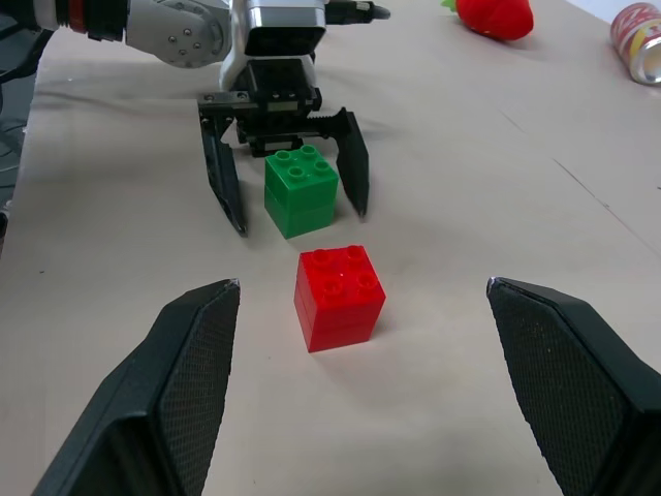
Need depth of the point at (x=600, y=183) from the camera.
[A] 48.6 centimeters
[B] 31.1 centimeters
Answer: B
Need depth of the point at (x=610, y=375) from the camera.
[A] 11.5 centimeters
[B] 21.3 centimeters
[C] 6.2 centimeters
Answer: C
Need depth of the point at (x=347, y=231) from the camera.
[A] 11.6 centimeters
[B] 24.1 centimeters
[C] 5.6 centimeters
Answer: B
